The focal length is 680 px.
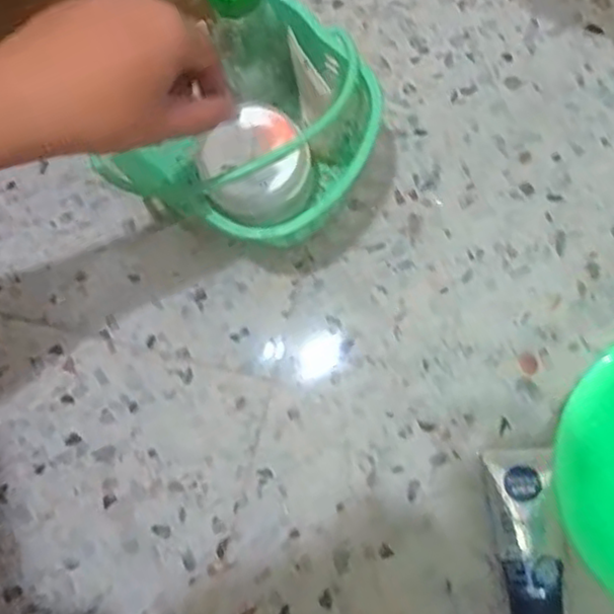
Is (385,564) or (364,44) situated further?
(364,44)

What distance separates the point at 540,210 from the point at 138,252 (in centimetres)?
31.9

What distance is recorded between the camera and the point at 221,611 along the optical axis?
505 millimetres

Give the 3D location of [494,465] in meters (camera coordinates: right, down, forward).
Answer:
(0.134, 0.110, 0.492)

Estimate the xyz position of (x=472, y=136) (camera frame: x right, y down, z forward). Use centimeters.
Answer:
(13.7, -14.1, 53.5)

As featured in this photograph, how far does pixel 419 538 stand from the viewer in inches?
19.56

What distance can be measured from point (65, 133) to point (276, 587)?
1.154 feet

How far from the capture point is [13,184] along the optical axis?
22.16 inches

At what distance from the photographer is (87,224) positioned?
1.809ft

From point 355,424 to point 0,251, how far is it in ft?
1.018

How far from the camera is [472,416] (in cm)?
50.6

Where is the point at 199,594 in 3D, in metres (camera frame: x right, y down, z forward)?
(-0.072, 0.194, 0.507)

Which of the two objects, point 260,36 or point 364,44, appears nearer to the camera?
point 260,36

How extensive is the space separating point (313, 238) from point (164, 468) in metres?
0.201

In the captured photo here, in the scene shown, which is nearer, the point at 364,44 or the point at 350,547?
the point at 350,547

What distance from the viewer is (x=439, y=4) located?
555 mm

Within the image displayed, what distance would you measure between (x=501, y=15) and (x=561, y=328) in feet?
0.897

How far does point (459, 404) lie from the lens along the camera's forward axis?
508 millimetres

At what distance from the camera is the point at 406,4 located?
558mm

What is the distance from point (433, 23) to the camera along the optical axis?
553 mm

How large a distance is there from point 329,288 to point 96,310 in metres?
0.181
